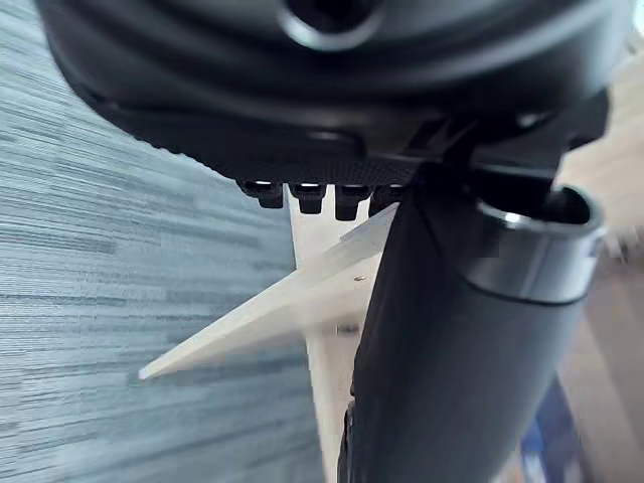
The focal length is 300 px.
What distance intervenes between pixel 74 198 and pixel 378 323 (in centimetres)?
83.1

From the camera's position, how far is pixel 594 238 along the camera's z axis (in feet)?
0.142

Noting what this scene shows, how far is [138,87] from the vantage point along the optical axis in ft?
0.147

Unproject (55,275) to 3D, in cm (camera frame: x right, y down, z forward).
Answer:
(-54.4, 3.1, 58.1)

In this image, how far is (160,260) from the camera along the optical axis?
28.23 inches

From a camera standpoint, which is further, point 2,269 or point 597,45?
point 2,269

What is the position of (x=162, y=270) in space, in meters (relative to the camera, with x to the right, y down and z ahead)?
(-0.409, 0.026, 0.710)

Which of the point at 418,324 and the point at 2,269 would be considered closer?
the point at 418,324

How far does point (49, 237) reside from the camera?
595mm

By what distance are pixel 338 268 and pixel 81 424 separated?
672 mm

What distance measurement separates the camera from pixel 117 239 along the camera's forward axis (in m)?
0.671

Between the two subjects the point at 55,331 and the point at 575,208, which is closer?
the point at 575,208

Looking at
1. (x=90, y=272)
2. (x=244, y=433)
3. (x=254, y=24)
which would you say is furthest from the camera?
(x=244, y=433)

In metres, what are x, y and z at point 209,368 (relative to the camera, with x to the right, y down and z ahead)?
(-0.294, 0.257, 0.704)

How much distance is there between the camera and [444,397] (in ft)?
0.166

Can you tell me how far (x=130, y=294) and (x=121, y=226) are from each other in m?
0.161

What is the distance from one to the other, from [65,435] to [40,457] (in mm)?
44

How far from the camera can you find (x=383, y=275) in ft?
0.202

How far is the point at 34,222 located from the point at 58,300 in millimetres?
165

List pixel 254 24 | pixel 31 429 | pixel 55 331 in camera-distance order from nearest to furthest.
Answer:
pixel 254 24 → pixel 31 429 → pixel 55 331

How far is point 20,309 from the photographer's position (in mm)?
530

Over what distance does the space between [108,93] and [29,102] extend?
3.076ft

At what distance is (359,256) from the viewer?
0.122 meters
